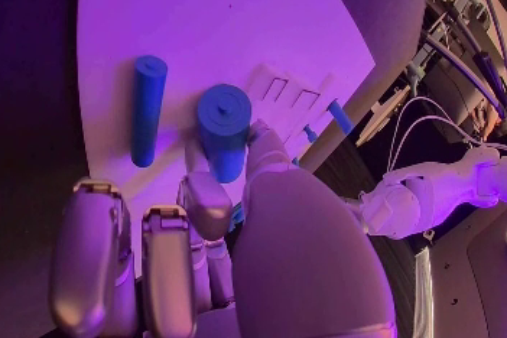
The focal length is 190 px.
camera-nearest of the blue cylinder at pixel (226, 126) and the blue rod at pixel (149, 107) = blue rod
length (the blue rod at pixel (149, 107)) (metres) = 0.05
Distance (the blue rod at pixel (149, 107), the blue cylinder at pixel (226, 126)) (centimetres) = 4
